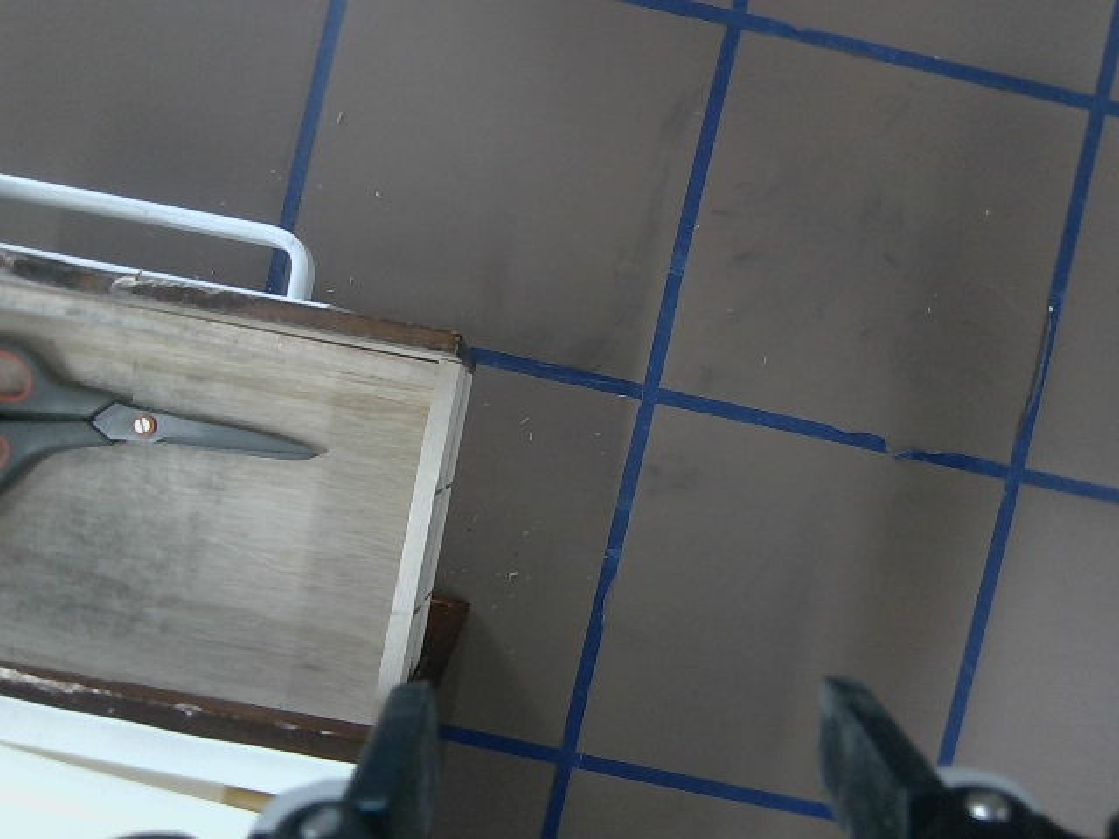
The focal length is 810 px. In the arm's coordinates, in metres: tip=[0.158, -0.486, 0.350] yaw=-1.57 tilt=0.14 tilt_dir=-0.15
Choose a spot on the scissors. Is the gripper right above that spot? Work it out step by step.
Scissors: pixel (53, 415)
Where the gripper would land: (577, 531)
Gap right in the image ≈ -0.245 m
Gap up in the image ≈ 0.074 m
Image right, in the arm's axes = (cos(yaw), sin(yaw)) = (cos(-1.57), sin(-1.57)) = (0.001, -1.000)
Image up, in the arm's axes = (-sin(yaw), cos(yaw)) = (1.000, 0.001)
Move = gap right · image right + gap up · image up = -0.245 · (0.001, -1.000) + 0.074 · (1.000, 0.001) = (0.074, 0.245) m
New position = tip + move = (0.158, -0.486) + (0.074, 0.245) = (0.232, -0.241) m
Length of the move = √(0.074² + 0.245²) = 0.256 m
Lined up (within 0.02 m)? 0.256 ≥ 0.02, so no
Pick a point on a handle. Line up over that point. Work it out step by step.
Handle: pixel (60, 196)
Where the gripper would land: (577, 531)
Gap right in the image ≈ -0.228 m
Gap up in the image ≈ 0.170 m
Image right, in the arm's axes = (cos(yaw), sin(yaw)) = (cos(-1.57), sin(-1.57)) = (0.001, -1.000)
Image up, in the arm's axes = (-sin(yaw), cos(yaw)) = (1.000, 0.001)
Move = gap right · image right + gap up · image up = -0.228 · (0.001, -1.000) + 0.170 · (1.000, 0.001) = (0.170, 0.228) m
New position = tip + move = (0.158, -0.486) + (0.170, 0.228) = (0.328, -0.258) m
Length of the move = √(0.170² + 0.228²) = 0.284 m
Lined up already (within 0.02 m)? 0.284 ≥ 0.02, so no
